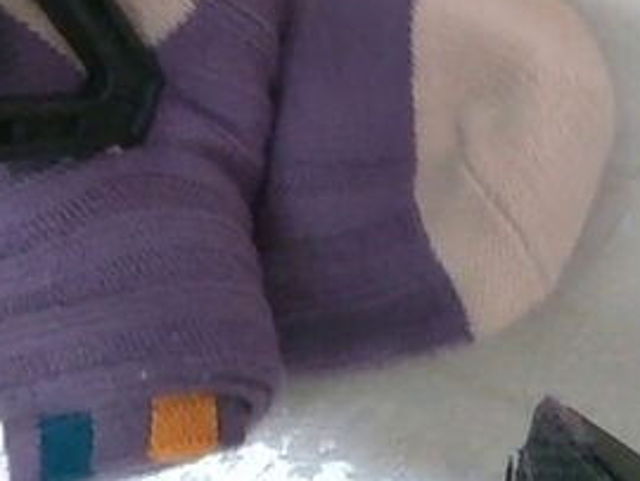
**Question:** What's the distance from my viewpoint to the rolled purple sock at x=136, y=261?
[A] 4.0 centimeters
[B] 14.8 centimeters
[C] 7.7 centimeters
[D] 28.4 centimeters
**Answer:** [B] 14.8 centimeters

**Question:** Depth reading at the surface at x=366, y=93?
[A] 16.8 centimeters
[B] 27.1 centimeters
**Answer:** [A] 16.8 centimeters

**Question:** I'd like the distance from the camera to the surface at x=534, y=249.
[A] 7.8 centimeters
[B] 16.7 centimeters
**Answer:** [B] 16.7 centimeters

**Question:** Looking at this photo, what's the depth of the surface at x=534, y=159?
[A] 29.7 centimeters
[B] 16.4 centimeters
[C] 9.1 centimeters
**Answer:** [B] 16.4 centimeters

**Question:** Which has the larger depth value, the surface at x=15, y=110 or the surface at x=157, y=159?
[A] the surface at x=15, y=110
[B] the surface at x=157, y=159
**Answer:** [B] the surface at x=157, y=159

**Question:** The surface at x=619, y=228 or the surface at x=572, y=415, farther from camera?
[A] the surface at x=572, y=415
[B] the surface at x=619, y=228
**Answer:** [B] the surface at x=619, y=228

